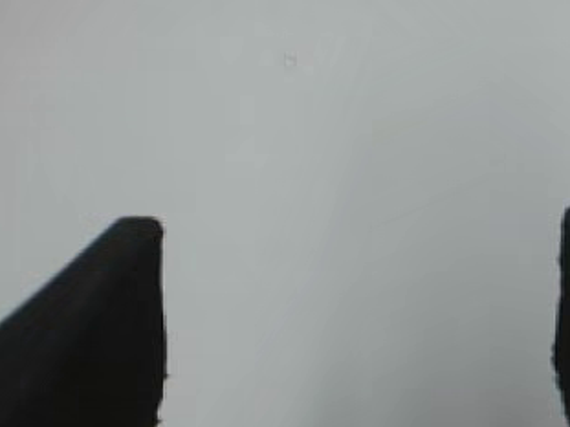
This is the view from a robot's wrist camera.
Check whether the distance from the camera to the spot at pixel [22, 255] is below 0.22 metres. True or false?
False
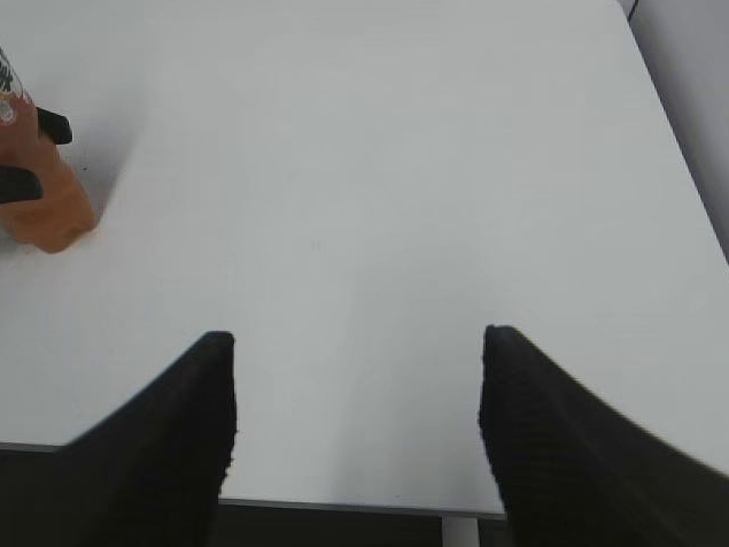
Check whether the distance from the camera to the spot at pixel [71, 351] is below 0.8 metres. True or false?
True
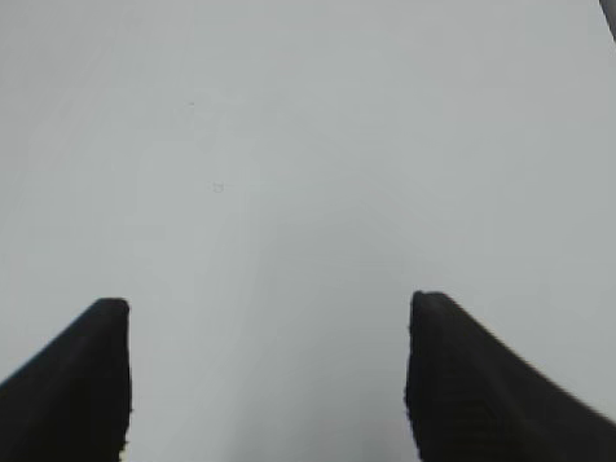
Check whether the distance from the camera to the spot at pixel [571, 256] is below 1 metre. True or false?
True
